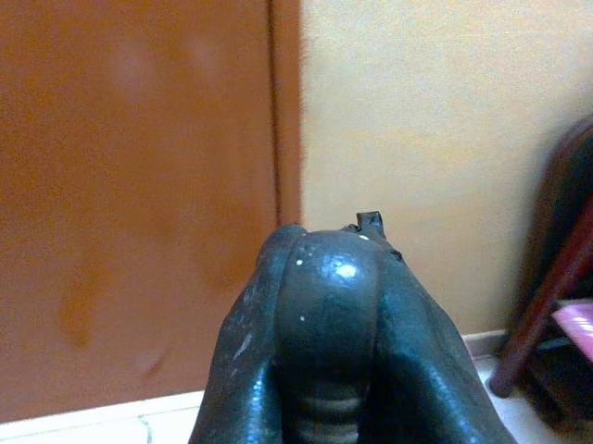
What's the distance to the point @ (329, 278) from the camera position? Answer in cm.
5.9
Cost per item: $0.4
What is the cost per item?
$0.4
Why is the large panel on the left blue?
It's reddish-brown, not blue.
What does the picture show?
A dark, shiny, rounded object pokes up in front of a brown panel and a cream wall.
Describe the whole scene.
A glossy dark object with a rounded top fills the lower middle of the view. Behind it are a reddish-brown panel on the left and a cream wall on the right, above a pale floor. At the right edge, part of a dark reddish piece of furniture and something pink are visible.
